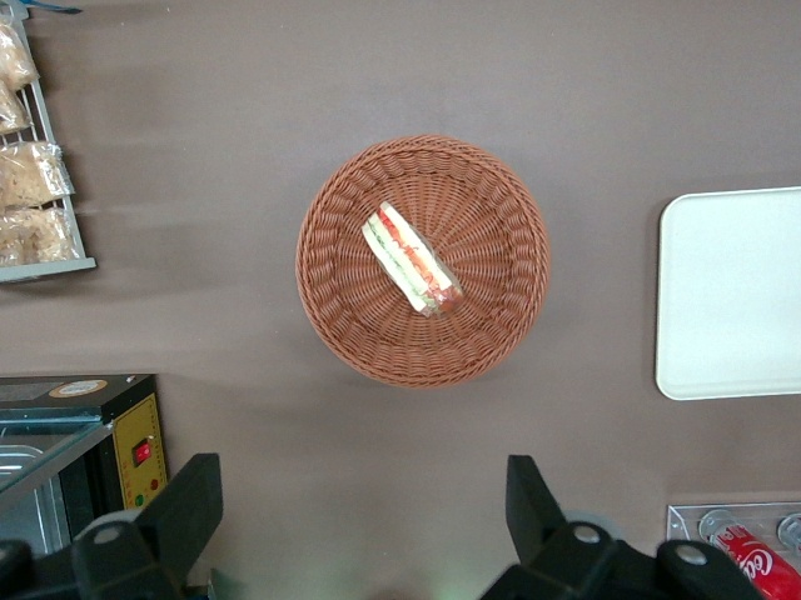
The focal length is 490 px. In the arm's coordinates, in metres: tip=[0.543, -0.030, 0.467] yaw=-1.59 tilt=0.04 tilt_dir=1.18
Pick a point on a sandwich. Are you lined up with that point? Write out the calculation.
Sandwich: pixel (412, 261)
Spot straight below the gripper: (404, 293)
Error right in the image ≈ 0.012 m
Error up in the image ≈ 0.045 m
Image right, in the arm's axes = (cos(yaw), sin(yaw)) = (cos(-1.59), sin(-1.59)) = (-0.019, -1.000)
Image up, in the arm's axes = (-sin(yaw), cos(yaw)) = (1.000, -0.019)
Move = error right × image right + error up × image up = 0.012 × (-0.019, -1.000) + 0.045 × (1.000, -0.019) = (0.045, -0.013) m
Target = tip + move = (0.543, -0.030) + (0.045, -0.013) = (0.588, -0.043) m
Distance to move = √(0.045² + (-0.013)²) = 0.047 m
Lined up (within 0.02 m)? 0.047 ≥ 0.02, so no
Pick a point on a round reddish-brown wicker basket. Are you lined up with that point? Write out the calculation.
Round reddish-brown wicker basket: pixel (339, 325)
Spot straight below the gripper: (404, 293)
Error right in the image ≈ -0.079 m
Error up in the image ≈ -0.037 m
Image right, in the arm's axes = (cos(yaw), sin(yaw)) = (cos(-1.59), sin(-1.59)) = (-0.019, -1.000)
Image up, in the arm's axes = (-sin(yaw), cos(yaw)) = (1.000, -0.019)
Move = error right × image right + error up × image up = -0.079 × (-0.019, -1.000) + (-0.037) × (1.000, -0.019) = (-0.035, 0.080) m
Target = tip + move = (0.543, -0.030) + (-0.035, 0.080) = (0.508, 0.050) m
Distance to move = √((-0.035)² + 0.080²) = 0.087 m
Lined up (within 0.02 m)? 0.087 ≥ 0.02, so no
